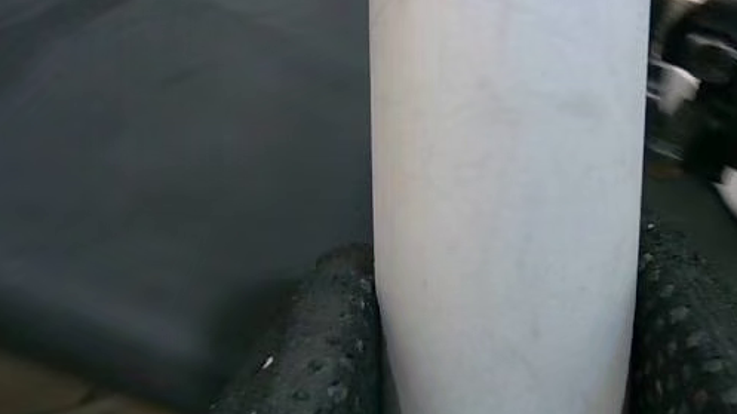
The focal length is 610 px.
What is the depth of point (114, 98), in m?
0.205
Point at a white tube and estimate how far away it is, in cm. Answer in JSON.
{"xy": [506, 208], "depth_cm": 6.7}
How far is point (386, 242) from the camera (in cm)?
7.4
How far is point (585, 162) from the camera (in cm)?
6.8
